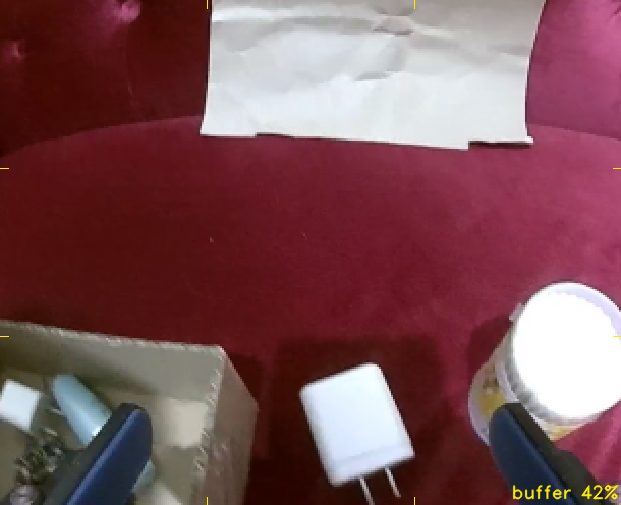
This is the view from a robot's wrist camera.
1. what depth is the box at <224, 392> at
6.1 inches
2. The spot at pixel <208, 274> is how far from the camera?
10.5 inches
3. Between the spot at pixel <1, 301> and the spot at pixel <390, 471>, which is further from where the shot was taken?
the spot at pixel <1, 301>
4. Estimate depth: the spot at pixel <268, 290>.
10.0 inches
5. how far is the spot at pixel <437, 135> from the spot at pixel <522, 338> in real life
9.3 inches
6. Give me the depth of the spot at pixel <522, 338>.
5.5 inches
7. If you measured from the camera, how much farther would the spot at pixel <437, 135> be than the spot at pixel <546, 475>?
10.3 inches
